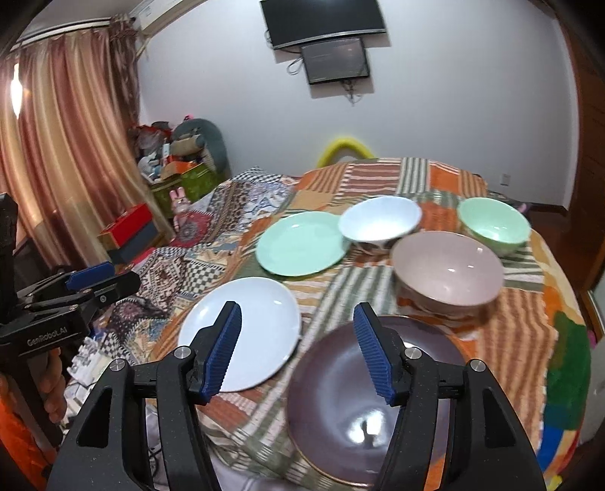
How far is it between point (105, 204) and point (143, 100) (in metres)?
1.110

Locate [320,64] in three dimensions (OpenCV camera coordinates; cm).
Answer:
(14.4, -112.9, 107.4)

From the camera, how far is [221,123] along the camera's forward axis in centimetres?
153.4

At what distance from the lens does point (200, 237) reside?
3.082 feet

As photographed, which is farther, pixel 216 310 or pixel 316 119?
pixel 316 119

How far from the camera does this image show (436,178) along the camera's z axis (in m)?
0.623

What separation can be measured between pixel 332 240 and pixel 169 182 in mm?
1431

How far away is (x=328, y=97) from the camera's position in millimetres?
1268

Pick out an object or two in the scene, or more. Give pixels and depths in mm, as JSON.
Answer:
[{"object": "purple plate", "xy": [340, 382], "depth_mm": 215}]

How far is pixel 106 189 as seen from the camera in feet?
4.001

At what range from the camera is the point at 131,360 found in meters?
0.470

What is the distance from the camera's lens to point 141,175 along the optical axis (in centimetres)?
144.9

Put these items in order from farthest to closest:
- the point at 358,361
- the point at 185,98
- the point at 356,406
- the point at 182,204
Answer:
the point at 185,98, the point at 182,204, the point at 358,361, the point at 356,406

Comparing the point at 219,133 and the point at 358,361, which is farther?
the point at 219,133

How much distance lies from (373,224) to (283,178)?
0.707 meters

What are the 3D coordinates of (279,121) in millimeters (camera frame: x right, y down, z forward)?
(-116, -905, 1449)

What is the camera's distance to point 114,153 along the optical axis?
1197 millimetres

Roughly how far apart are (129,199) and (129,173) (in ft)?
0.645
